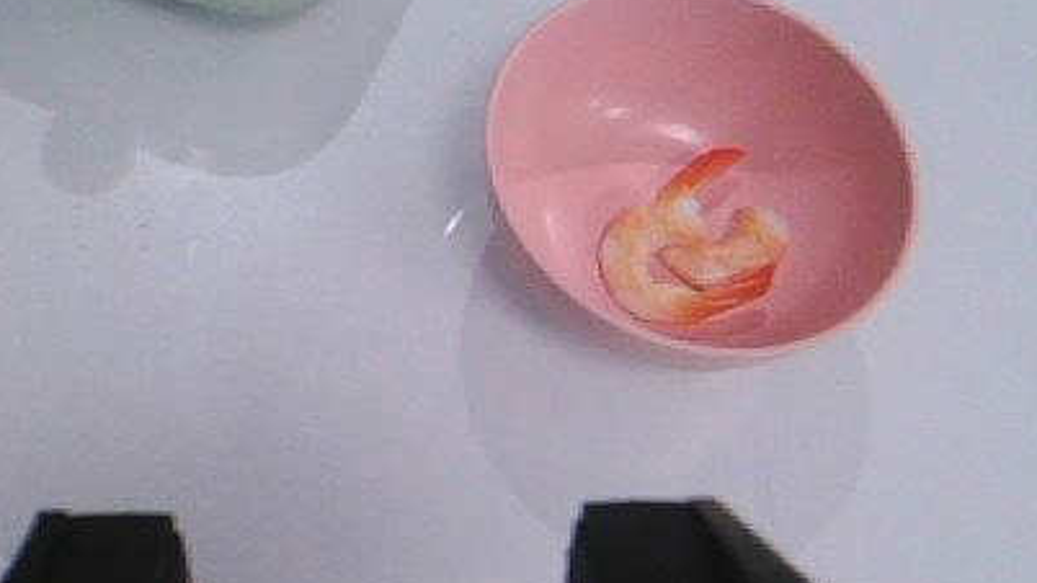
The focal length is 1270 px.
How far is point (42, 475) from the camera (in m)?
0.384
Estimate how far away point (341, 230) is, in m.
0.431
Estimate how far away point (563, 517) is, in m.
0.393
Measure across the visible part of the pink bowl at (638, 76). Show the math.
True size ≈ 13.1 cm
Opposite edges: (497, 84), (903, 250)
Apparent size = √((903 − 497)² + (250 − 84)²) = 439 px
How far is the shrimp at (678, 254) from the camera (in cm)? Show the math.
True size ≈ 6.1 cm
Opposite edges: (611, 294), (763, 206)
Apparent size = √((763 − 611)² + (294 − 206)²) = 176 px
Distance from the camera = focal length × true size / apparent size = 1270 × 6.1 / 176 = 44.0 cm
